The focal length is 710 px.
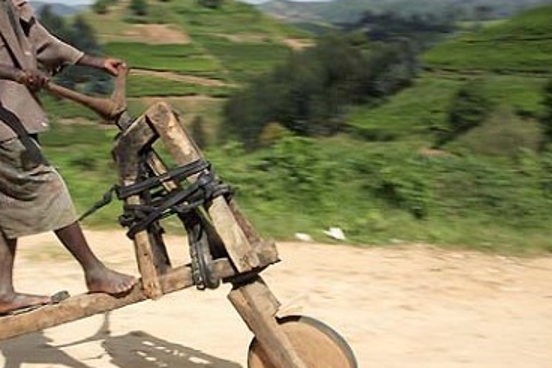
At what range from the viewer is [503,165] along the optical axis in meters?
8.67

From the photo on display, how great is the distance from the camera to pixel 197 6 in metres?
62.2

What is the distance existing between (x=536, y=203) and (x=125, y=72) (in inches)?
225

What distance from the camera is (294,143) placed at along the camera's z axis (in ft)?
27.0

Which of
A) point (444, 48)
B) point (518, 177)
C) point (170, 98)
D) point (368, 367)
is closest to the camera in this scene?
point (368, 367)

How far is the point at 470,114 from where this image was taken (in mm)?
34702

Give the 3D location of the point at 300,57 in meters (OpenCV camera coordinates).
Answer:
(1.42, -7.29, 40.99)

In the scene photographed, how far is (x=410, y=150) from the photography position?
35.8 feet

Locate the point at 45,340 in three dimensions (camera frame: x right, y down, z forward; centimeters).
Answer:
(-124, 84, 379)

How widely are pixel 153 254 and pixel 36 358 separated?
1.11m

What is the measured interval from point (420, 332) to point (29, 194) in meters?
2.30

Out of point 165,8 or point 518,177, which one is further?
point 165,8

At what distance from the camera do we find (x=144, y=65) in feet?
151

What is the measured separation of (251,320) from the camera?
9.47ft

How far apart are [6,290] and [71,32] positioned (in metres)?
35.2

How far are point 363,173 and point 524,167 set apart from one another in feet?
5.99

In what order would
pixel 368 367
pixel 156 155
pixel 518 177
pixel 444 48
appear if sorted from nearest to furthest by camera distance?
pixel 156 155, pixel 368 367, pixel 518 177, pixel 444 48

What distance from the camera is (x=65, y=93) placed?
8.81 feet

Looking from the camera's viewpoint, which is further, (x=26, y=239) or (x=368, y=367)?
(x=26, y=239)

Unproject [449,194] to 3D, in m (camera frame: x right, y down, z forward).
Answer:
(1.87, 0.11, 7.78)

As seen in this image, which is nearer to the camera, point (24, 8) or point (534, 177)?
point (24, 8)

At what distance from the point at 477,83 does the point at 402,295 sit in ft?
120

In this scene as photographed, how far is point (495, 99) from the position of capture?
3829 centimetres
